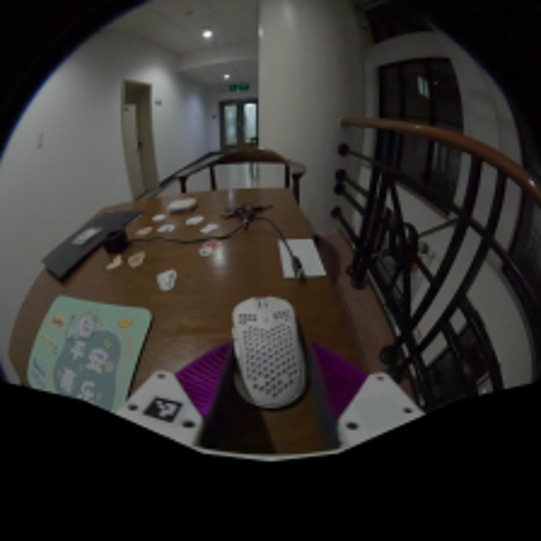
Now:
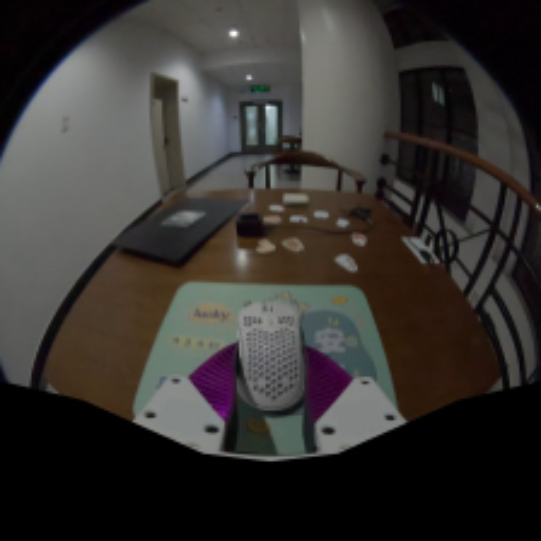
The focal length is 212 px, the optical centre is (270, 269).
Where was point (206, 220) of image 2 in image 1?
[97, 237]
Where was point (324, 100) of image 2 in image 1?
[277, 93]
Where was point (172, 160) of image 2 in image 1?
[146, 163]
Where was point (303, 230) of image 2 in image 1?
[158, 242]
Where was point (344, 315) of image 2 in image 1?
[118, 339]
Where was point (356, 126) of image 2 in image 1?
[309, 117]
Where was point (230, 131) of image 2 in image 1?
[209, 131]
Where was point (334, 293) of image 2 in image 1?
[126, 315]
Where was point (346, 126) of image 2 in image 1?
[298, 118]
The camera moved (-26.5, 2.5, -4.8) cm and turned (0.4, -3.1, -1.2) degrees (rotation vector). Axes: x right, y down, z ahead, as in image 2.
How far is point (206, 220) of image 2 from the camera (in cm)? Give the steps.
Match in image 1: (97, 237)
Lens distortion: too large to triangulate
Estimated depth ≈ 45.2 cm
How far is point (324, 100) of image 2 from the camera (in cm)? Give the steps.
Match in image 1: (277, 93)
Lens distortion: too large to triangulate
Estimated depth ≈ 111.6 cm
